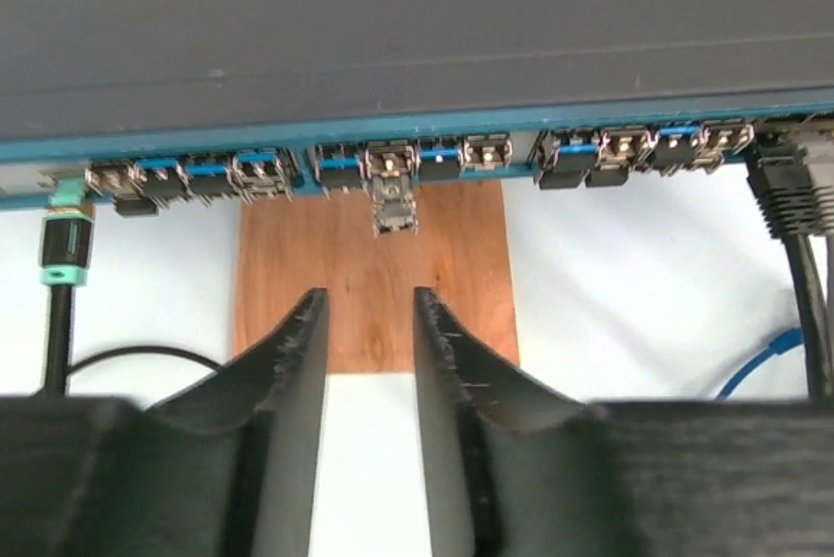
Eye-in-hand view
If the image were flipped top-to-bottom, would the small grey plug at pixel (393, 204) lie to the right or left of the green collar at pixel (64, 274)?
Right.
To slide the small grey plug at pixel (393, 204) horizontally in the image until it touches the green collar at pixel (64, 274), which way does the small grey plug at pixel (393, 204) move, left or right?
Left.
